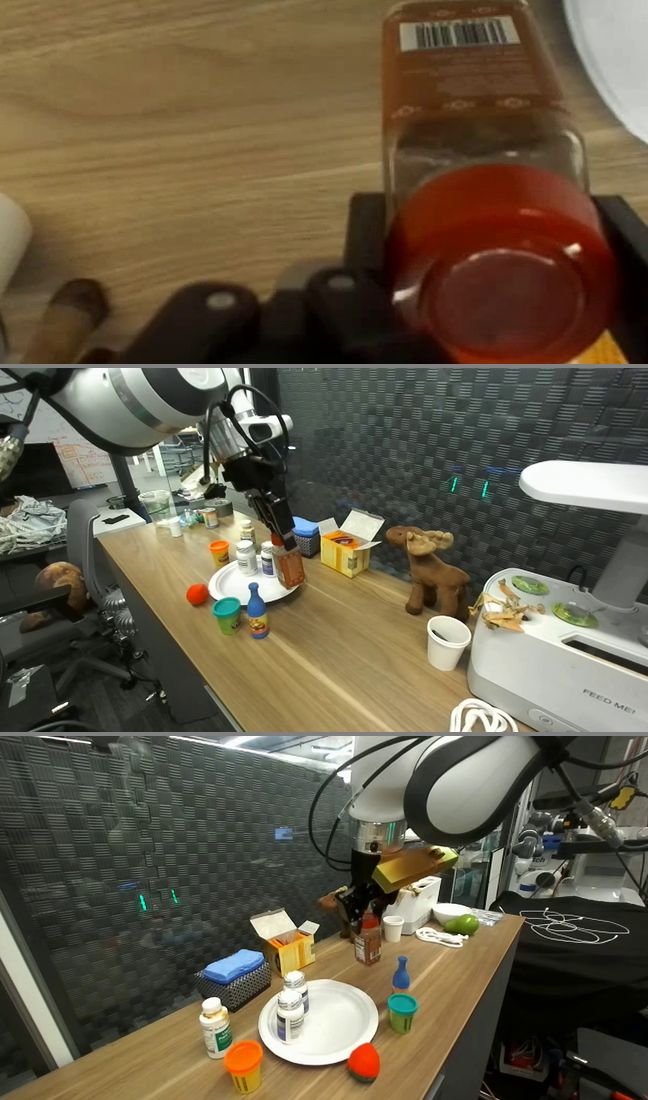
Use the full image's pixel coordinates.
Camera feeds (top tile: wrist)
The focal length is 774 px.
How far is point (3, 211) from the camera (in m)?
0.400
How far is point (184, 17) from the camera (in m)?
0.326
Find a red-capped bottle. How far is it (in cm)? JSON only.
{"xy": [492, 207], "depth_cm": 13.5}
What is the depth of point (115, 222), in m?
0.405
